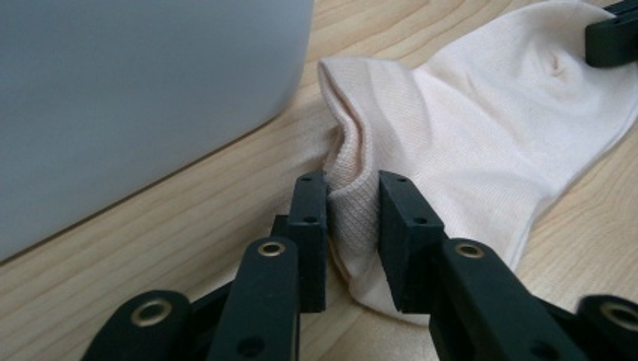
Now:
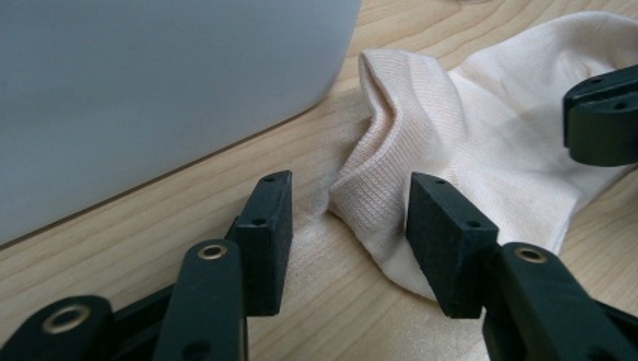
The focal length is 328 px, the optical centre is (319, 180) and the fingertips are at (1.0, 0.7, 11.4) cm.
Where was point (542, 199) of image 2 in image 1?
[501, 207]
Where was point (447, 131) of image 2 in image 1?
[411, 140]
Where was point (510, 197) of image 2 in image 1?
[471, 207]
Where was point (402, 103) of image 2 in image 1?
[367, 115]
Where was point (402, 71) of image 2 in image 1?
[363, 80]
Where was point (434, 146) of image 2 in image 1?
[396, 158]
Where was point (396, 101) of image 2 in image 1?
[361, 114]
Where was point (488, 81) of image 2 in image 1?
[454, 78]
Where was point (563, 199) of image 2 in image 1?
[522, 205]
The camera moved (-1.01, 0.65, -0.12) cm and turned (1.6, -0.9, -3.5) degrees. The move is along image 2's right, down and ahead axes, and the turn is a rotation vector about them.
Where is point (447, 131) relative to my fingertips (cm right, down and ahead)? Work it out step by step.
In image 1: (411, 140)
Lens distortion: small
Corrected for the turn = (411, 140) rotated by (-1.6, 0.9, 3.5) degrees = (418, 155)
Disparity in x = 418 − 447 = -29 px
Pixels from centre = 418 − 319 = 99 px
Depth = (focal length × move right − pixels from centre × move ahead) / disparity = (328 × (-1.01) − 99 × (-0.12)) / (-29) = (-331.28 − (-11.88)) / (-29) = -319.4 / (-29) = 11.0 cm
Right of the camera = (x − centre x) × depth / focal length = (447 − 319) × 11.0 / 328 = 4.3 cm
Down from the camera = (y − centre y) × depth / focal length = (131 − 180) × 11.0 / 328 = -1.6 cm
Offset = (right, down, depth) − fingertips = (4.3, -1.6, 11.0) − (1.0, 0.7, 11.4) = (3.3, -2.3, -0.4) cm
Between the fingers? no
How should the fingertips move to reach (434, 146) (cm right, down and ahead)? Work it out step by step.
In image 1: (396, 158)
Lens distortion: small
Corrected for the turn = (396, 158) rotated by (-1.6, 0.9, 3.5) degrees = (402, 172)
Disparity in x = 402 − 434 = -32 px
Pixels from centre = 402 − 319 = 83 px
Depth = (focal length × move right − pixels from centre × move ahead) / disparity = (328 × (-1.01) − 83 × (-0.12)) / (-32) = (-331.28 − (-9.96)) / (-32) = -321.32 / (-32) = 10.0 cm
Right of the camera = (x − centre x) × depth / focal length = (434 − 319) × 10.0 / 328 = 3.5 cm
Down from the camera = (y − centre y) × depth / focal length = (146 − 180) × 10.0 / 328 = -1.0 cm
Offset = (right, down, depth) − fingertips = (3.5, -1.0, 10.0) − (1.0, 0.7, 11.4) = (2.5, -1.7, -1.4) cm
Between the fingers? no
